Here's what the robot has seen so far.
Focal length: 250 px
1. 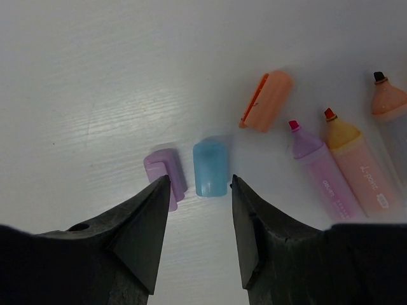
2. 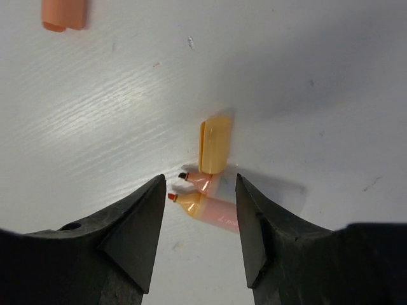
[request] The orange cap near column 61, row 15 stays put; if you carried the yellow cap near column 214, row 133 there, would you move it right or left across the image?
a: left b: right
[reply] a
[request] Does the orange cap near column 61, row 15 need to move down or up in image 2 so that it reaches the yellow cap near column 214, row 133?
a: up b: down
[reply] b
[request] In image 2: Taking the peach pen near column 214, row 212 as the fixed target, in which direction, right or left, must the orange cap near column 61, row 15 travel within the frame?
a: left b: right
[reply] b
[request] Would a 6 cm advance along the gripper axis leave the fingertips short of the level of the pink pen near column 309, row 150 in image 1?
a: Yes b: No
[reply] b
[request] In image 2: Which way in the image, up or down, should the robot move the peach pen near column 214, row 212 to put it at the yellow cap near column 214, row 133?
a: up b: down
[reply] a
